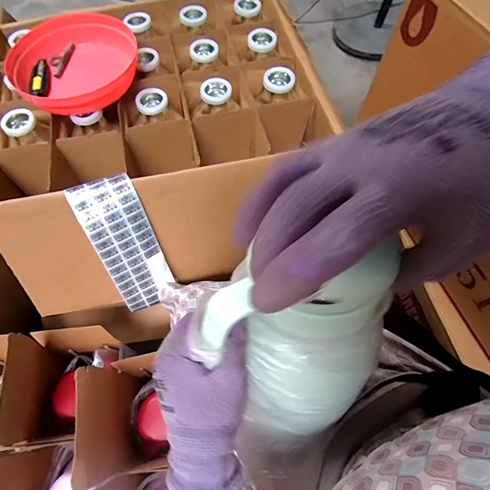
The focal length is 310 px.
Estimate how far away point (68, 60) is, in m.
0.570
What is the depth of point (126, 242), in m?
0.510
